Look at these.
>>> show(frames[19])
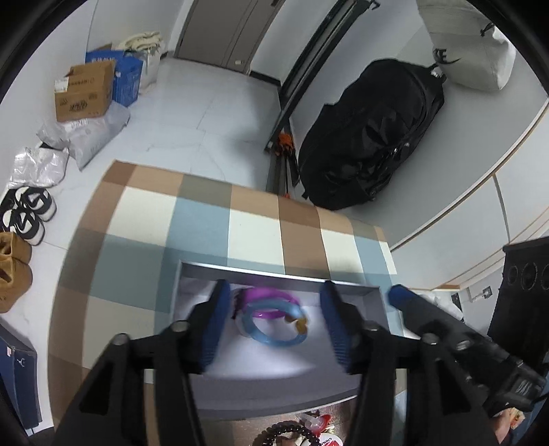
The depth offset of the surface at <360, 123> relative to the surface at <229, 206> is 13 centimetres.
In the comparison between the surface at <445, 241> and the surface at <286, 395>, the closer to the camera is the surface at <286, 395>.
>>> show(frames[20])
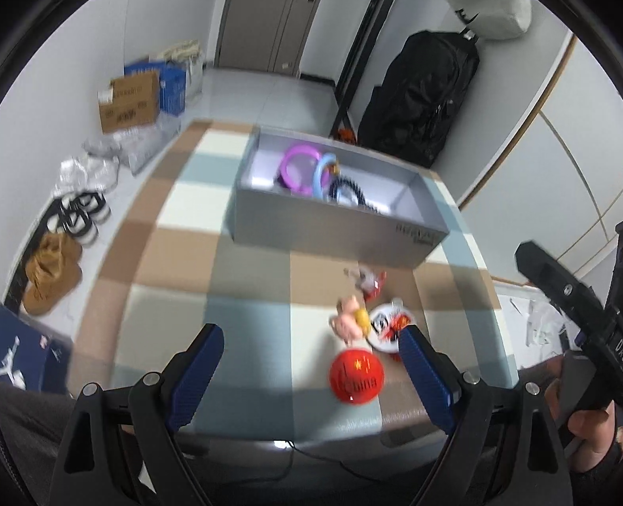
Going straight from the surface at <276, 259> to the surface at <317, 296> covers 5 centimetres.
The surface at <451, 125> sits 49 centimetres from the camera.
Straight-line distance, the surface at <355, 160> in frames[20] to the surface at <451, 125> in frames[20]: 46 centimetres.
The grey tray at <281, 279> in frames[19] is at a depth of 15 centimetres.
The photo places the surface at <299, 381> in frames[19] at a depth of 16 centimetres.
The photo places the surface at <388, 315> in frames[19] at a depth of 26 centimetres.
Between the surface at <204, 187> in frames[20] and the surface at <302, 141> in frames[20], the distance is 11 centimetres.
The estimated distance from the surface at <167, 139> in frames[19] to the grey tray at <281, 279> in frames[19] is 99 centimetres.
